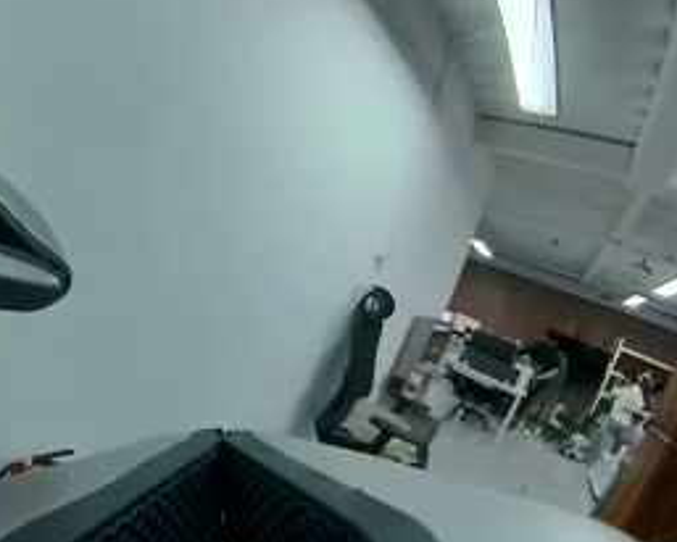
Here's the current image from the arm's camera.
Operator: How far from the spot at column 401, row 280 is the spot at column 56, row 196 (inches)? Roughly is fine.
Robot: 83 in or so.
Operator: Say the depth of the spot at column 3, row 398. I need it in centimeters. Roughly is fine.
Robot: Roughly 73 cm.
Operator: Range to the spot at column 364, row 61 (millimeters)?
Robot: It's roughly 1472 mm from the lens.
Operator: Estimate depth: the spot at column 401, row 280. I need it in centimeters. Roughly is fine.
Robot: It's about 256 cm away.
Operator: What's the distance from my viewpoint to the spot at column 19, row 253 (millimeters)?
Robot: 153 mm or so.
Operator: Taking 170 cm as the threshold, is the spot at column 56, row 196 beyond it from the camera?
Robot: no
